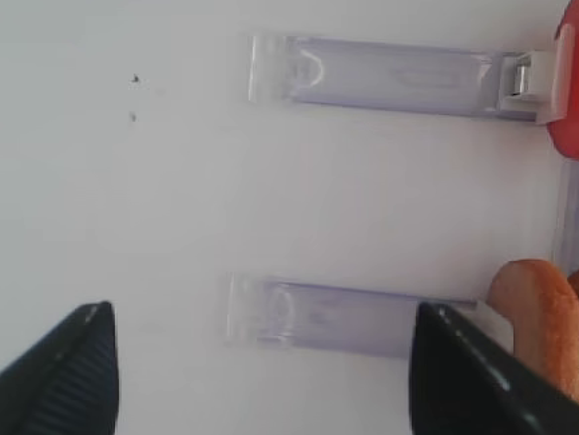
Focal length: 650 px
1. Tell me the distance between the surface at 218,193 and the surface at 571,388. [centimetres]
18.5 centimetres.
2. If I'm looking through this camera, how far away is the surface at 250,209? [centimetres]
34.5 centimetres.
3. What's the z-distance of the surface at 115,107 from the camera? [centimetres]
34.2 centimetres.
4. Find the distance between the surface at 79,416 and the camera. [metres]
0.099 metres.
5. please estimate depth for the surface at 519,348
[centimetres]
27.8 centimetres.
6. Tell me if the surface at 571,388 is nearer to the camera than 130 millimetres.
No.
